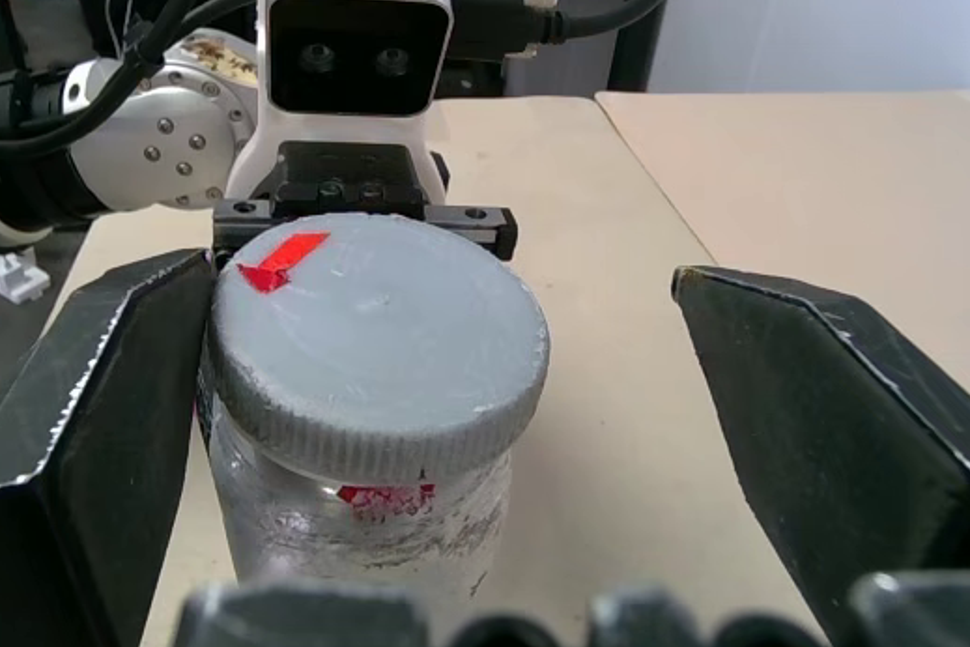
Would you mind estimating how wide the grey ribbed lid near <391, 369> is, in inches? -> 1.7 inches
